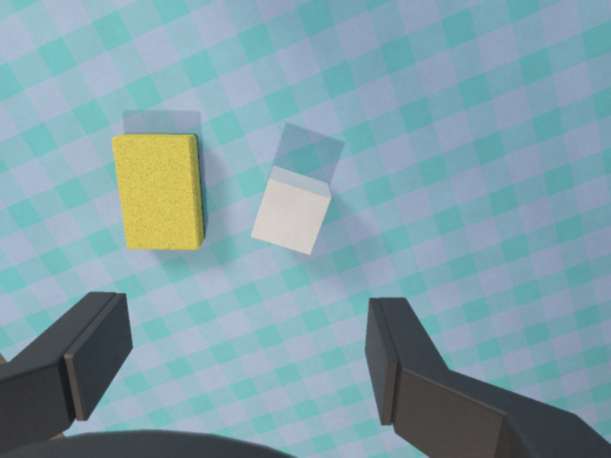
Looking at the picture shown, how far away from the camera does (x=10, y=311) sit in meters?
0.474

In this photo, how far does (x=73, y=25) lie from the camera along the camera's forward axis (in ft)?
1.234

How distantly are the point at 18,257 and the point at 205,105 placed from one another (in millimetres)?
262

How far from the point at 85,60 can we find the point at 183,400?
0.389m

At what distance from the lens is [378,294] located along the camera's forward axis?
470 millimetres

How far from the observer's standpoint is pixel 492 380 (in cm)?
51.1

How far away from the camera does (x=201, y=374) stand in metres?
0.505

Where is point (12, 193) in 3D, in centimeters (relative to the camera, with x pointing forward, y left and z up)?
(42.8, 29.5, 3.6)

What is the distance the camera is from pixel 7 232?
0.442m

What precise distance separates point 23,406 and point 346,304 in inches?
16.22

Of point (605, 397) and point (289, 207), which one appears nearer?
point (289, 207)

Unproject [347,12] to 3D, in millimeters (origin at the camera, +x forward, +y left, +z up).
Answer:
(375, -37, 191)

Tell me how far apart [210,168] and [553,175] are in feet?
1.126

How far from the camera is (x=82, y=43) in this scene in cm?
38.1

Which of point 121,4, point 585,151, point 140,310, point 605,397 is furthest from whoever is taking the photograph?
point 605,397

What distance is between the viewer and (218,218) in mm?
438

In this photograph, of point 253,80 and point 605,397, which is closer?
point 253,80
